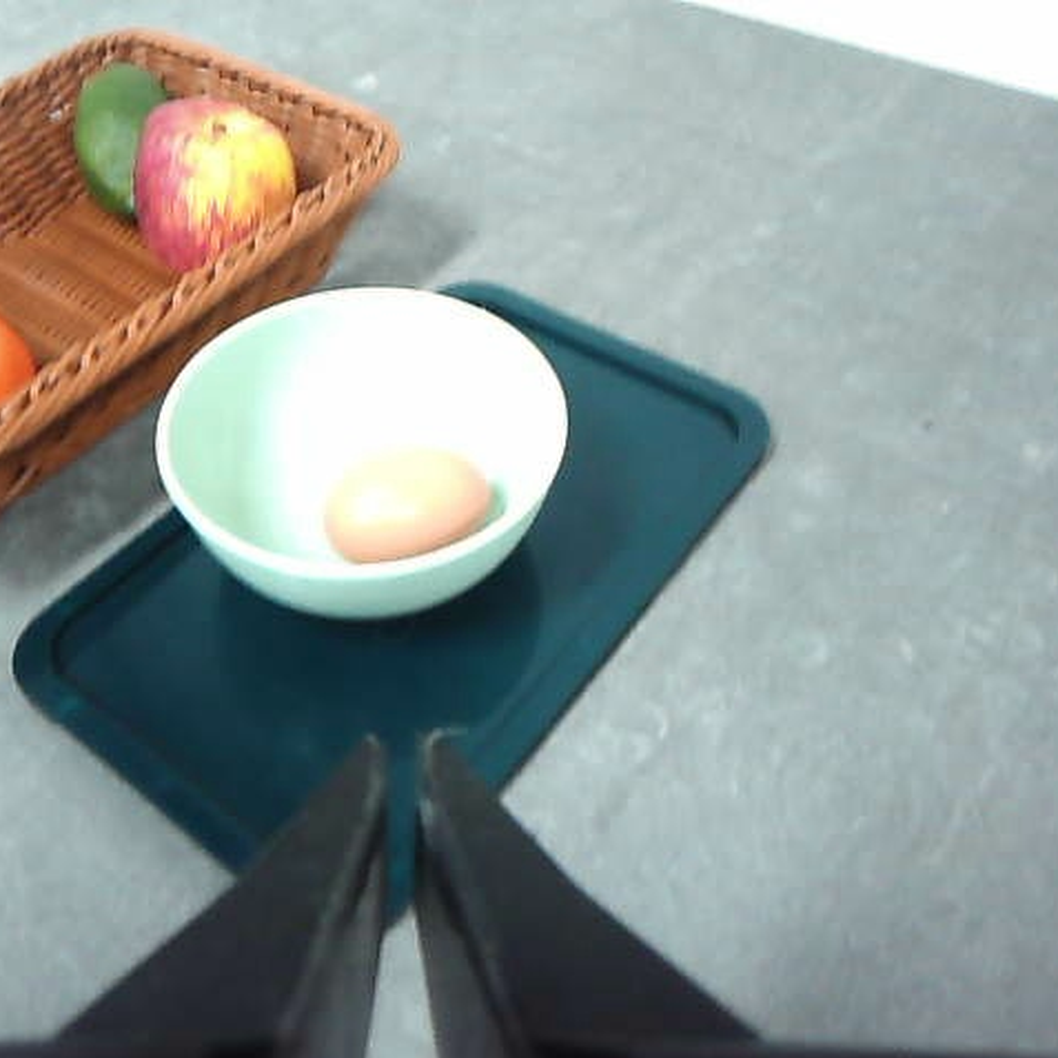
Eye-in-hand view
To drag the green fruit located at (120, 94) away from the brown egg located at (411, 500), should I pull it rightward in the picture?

no

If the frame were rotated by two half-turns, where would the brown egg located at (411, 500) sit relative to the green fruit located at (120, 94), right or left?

right

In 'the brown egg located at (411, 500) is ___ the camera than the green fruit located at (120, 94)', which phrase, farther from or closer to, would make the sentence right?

closer to

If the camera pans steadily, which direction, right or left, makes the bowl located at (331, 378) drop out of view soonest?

right

